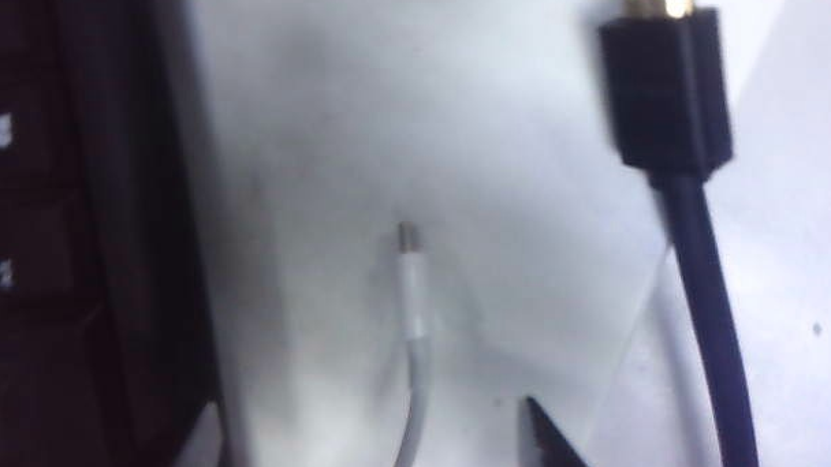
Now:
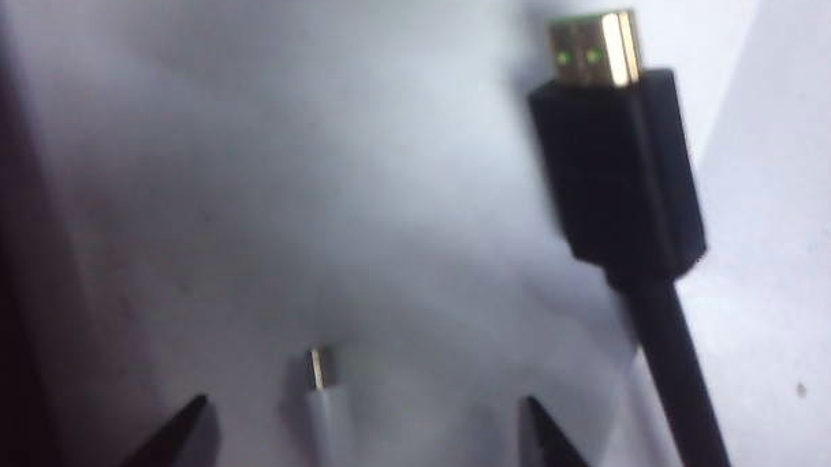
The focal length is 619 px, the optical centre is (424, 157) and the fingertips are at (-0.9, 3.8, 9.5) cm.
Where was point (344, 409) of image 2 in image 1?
[425, 275]
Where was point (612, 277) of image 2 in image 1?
[653, 180]
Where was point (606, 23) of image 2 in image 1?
out of view
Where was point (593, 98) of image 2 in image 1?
[651, 27]
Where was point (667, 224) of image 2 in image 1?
[701, 130]
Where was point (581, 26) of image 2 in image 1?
out of view
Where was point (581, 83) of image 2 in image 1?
[643, 16]
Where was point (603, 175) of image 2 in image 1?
[653, 90]
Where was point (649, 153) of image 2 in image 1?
[692, 73]
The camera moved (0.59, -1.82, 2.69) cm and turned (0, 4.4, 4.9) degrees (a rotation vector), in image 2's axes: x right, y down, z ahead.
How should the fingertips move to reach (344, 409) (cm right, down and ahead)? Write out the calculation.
In image 1: (425, 275)
Lens distortion: small
With the camera's turn undone = (425, 275) rotated by (0, -4.4, -4.9) degrees = (388, 277)
Shift in y = 277 − 409 = -132 px
Pixels from centre = 277 − 157 = 120 px
Depth = (focal length × move down − pixels from centre × move ahead) ÷ shift = (619 × (-1.82) − 120 × 2.69) ÷ (-132) = (-1126.58 − 322.8) ÷ (-132) = -1449.38 ÷ (-132) = 11.0 cm
Right of the camera = (x − centre x) × depth ÷ focal length = (344 − 424) × 11.0 ÷ 619 = -1.4 cm
Down from the camera = (y − centre y) × depth ÷ focal length = (409 − 157) × 11.0 ÷ 619 = 4.5 cm
Offset = (right, down, depth) − fingertips = (-1.4, 4.5, 11.0) − (-0.9, 3.8, 9.5) = (-0.5, 0.7, 1.5) cm
If I closed now, would that point be between the fingertips? maybe
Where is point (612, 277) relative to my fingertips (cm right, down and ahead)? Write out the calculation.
In image 1: (653, 180)
Lens distortion: small
With the camera's turn undone = (653, 180) rotated by (0, -4.4, -4.9) degrees = (601, 162)
Shift in y = 162 − 277 = -115 px
Pixels from centre = 162 − 157 = 5 px
Depth = (focal length × move down − pixels from centre × move ahead) ÷ shift = (619 × (-1.82) − 5 × 2.69) ÷ (-115) = (-1126.58 − 13.45) ÷ (-115) = -1140.03 ÷ (-115) = 9.9 cm
Right of the camera = (x − centre x) × depth ÷ focal length = (612 − 424) × 9.9 ÷ 619 = 3.0 cm
Down from the camera = (y − centre y) × depth ÷ focal length = (277 − 157) × 9.9 ÷ 619 = 1.9 cm
Offset = (right, down, depth) − fingertips = (3.0, 1.9, 9.9) − (-0.9, 3.8, 9.5) = (3.9, -1.9, 0.4) cm
If I closed now, would that point be between the fingertips? maybe
